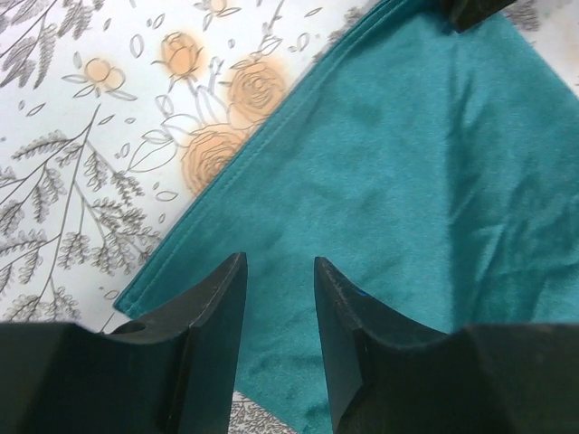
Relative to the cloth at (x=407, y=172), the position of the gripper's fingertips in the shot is lower.
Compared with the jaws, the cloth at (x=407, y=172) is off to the right.
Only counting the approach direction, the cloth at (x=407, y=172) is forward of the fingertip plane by 5.8 centimetres.
